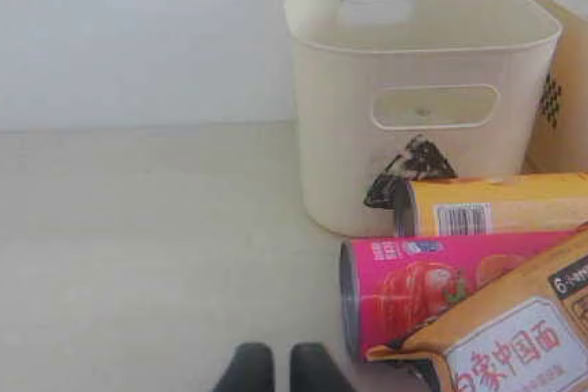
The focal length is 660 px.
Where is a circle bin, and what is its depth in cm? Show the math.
Location: (423, 64)
Edge pixels: (297, 105), (540, 91)
Size in pixels = √((540 - 297)² + (105 - 91)²) = 243 px
True size ≈ 16.0 cm
Depth = focal length · true size / size in pixels = 660 · 16.0 / 243 = 43.5 cm
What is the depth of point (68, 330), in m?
0.424
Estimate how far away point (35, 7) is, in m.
0.633
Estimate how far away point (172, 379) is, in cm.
38.5
